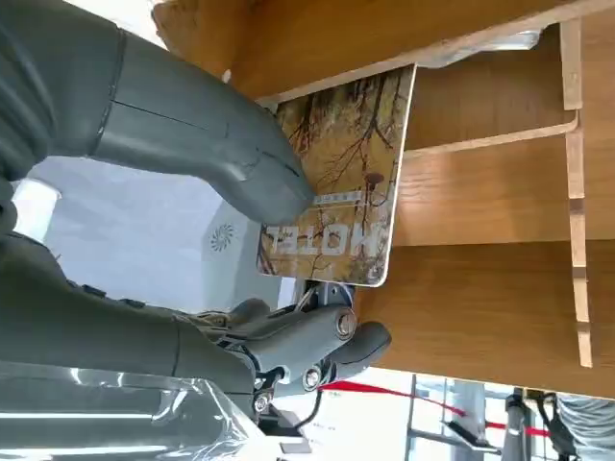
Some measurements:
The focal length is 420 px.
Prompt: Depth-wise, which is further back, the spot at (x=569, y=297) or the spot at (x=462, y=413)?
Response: spot at (x=462, y=413)

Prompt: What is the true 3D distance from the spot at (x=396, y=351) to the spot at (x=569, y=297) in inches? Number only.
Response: 3.3

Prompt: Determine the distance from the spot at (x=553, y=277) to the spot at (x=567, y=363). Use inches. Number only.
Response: 1.5

